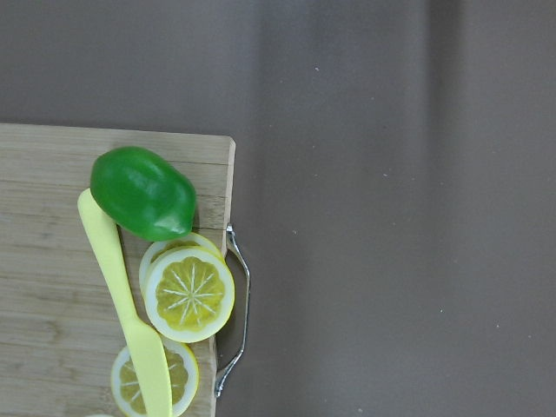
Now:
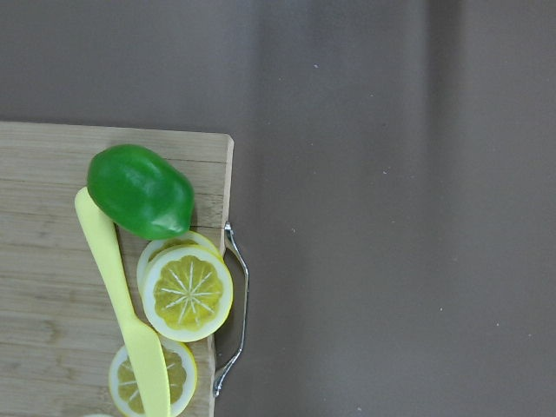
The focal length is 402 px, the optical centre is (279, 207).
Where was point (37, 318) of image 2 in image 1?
[40, 319]
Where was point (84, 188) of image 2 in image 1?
[87, 190]
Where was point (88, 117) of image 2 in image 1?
[91, 119]
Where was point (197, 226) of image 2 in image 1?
[199, 227]
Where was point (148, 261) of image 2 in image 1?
[151, 262]
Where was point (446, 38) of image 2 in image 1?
[447, 41]
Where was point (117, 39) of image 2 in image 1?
[120, 42]
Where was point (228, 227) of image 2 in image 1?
[230, 228]
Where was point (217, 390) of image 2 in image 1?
[219, 391]
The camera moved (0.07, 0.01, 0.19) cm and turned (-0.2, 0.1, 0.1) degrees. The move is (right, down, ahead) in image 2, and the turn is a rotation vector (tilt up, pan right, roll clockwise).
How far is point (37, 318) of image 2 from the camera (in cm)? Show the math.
In image 1: (40, 319)
Lens distortion: small
Without the rotation = (40, 319) rotated by (0.2, -0.1, -0.1) degrees = (39, 318)
Parallax in x = 39 - 37 = 2 px, too small to triangulate
Depth by eye ≈ 27.5 cm
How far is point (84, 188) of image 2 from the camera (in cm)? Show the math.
In image 1: (87, 190)
Lens distortion: small
Without the rotation = (87, 190) rotated by (0.2, -0.1, -0.1) degrees = (86, 189)
Parallax in x = 86 - 84 = 2 px, too small to triangulate
Depth by eye ≈ 27.1 cm
